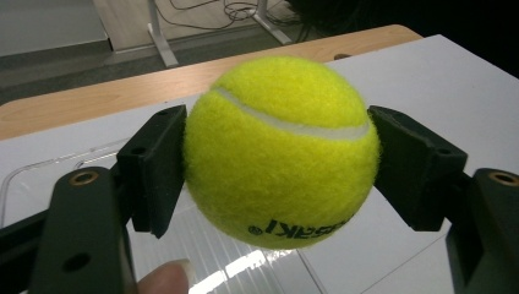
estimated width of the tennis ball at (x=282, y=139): 6.8 centimeters.
